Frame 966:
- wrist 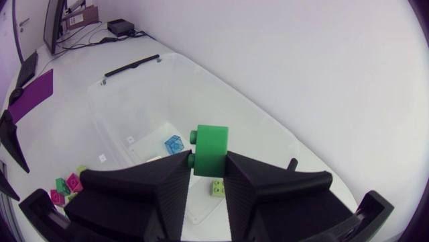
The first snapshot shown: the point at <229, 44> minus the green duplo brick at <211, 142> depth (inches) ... 15.3
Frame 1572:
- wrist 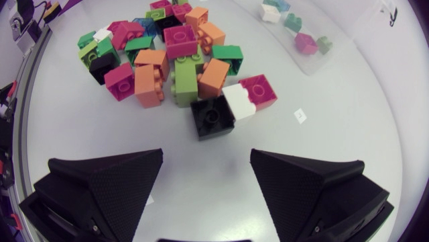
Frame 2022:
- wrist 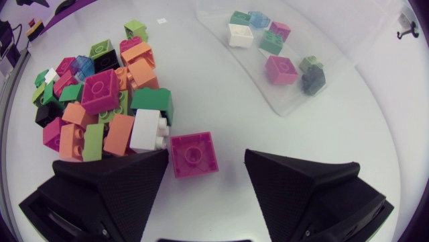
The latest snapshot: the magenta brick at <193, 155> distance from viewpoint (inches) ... 4.3
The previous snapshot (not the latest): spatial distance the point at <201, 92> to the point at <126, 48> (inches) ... 4.0
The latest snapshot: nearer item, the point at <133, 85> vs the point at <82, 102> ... point at <82, 102>
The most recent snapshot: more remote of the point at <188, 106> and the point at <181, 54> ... point at <181, 54>
